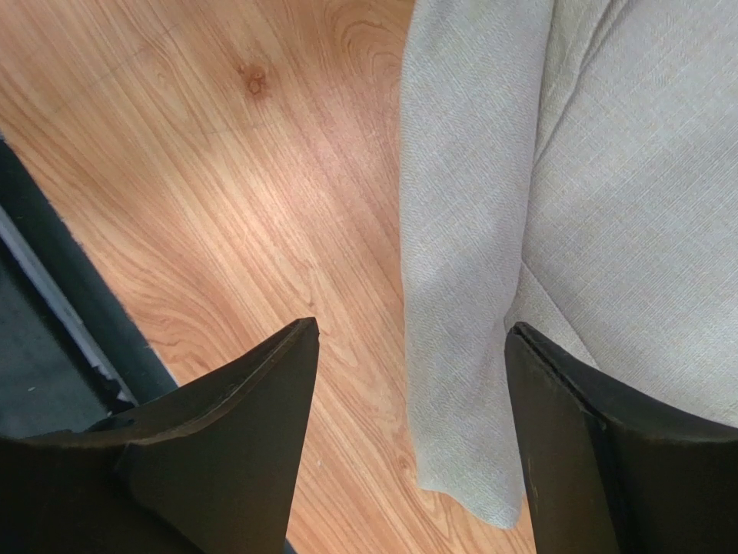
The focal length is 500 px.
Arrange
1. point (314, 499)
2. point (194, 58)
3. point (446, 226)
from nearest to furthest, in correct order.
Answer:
point (446, 226) → point (194, 58) → point (314, 499)

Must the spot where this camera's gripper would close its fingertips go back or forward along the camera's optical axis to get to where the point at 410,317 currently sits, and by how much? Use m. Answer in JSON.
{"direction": "forward", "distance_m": 0.062}

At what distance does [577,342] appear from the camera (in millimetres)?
212

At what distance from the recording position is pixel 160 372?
0.832 feet

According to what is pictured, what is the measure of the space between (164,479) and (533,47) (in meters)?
0.20

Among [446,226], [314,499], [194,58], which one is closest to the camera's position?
[446,226]

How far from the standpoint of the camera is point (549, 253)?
20.9cm

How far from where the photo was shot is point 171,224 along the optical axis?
23.8 cm

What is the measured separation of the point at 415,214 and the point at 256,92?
0.295ft

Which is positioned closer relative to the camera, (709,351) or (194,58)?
(709,351)

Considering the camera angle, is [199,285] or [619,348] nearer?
[619,348]

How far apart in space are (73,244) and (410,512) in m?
0.21

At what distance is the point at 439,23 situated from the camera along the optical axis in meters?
0.19

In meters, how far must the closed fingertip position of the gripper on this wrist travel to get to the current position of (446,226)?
0.06

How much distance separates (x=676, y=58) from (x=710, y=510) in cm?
19.9

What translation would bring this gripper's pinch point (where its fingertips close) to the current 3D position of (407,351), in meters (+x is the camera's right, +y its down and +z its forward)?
(0.005, 0.016, 0.067)

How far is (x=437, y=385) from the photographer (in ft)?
0.70

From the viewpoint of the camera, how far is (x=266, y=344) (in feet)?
0.41

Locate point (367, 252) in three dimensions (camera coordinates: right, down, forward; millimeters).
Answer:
(0, -11, 223)

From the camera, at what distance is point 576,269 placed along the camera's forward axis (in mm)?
207

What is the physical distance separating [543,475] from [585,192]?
0.449 ft

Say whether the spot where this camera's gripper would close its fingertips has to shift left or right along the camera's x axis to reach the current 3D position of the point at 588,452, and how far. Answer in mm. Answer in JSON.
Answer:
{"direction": "right", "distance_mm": 22}

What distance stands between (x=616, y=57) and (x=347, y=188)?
12.3 cm

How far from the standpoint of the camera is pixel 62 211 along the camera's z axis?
247 mm

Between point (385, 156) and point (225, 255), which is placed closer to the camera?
point (385, 156)

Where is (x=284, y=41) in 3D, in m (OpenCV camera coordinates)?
(-0.036, -0.101, 0.216)

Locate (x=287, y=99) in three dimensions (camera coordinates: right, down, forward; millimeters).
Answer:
(-35, -77, 219)
